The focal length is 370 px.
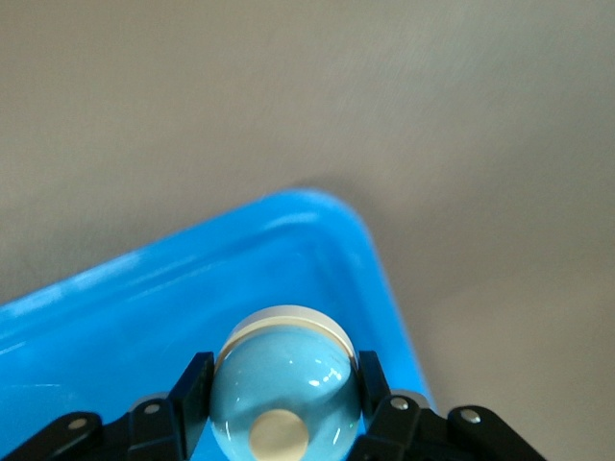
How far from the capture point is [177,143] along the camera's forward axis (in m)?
0.190

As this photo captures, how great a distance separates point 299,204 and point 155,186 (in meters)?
0.083

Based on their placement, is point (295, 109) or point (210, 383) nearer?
point (210, 383)

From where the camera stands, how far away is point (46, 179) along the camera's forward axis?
0.188m

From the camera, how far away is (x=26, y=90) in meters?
0.180

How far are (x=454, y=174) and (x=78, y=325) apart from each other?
21.7cm

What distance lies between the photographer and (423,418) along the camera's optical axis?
0.361 feet

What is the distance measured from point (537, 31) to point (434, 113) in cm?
6.9

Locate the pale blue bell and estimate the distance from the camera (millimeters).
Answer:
(285, 383), 127 millimeters

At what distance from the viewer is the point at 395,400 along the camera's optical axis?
0.371 feet

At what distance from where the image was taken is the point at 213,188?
0.195 m

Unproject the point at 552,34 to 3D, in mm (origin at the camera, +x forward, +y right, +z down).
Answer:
(196, 129, -105)

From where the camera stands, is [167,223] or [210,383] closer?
[210,383]

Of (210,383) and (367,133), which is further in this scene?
(367,133)

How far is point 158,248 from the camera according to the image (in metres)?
0.160

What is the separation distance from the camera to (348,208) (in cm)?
20.2

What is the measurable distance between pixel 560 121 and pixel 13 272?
12.04 inches

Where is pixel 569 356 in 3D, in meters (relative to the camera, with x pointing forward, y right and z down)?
(0.228, 0.161, 0.077)
